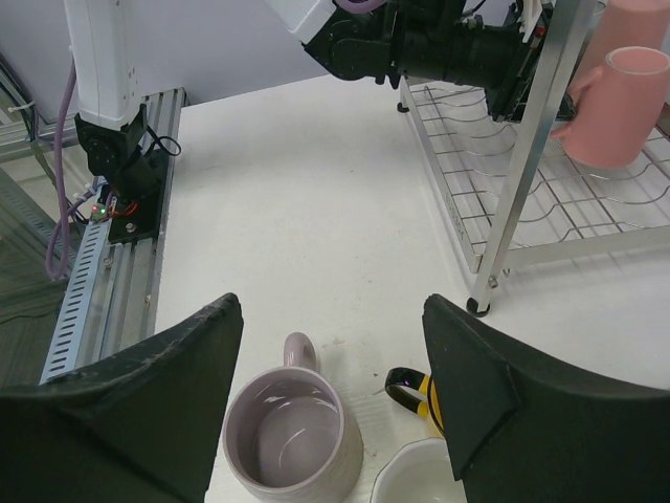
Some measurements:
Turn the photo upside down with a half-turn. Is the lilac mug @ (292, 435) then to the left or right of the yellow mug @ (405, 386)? right
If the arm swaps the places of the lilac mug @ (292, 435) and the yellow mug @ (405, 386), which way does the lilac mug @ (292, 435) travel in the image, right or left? right
